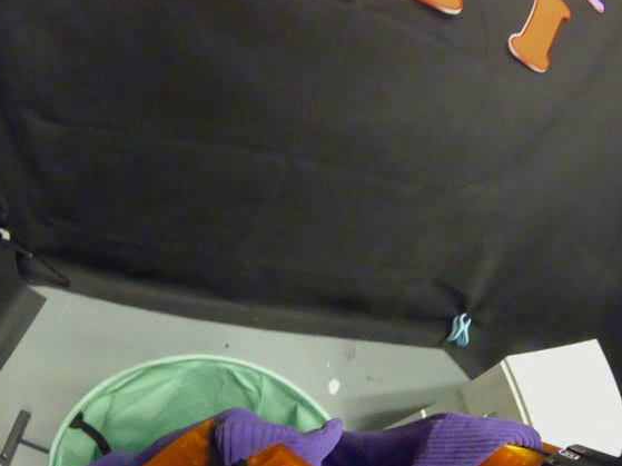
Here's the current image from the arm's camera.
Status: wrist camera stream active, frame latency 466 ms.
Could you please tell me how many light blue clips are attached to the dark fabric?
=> One clip
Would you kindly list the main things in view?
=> Black cloth, orange letter-like shapes, blue clip, green round hamper, white box, purple fabric, grey floor
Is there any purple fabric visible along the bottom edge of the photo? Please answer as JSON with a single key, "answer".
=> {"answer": "yes"}
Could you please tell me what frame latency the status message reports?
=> The reported frame latency is 466 ms.
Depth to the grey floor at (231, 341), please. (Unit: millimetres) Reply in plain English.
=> Somewhere near 948 mm.
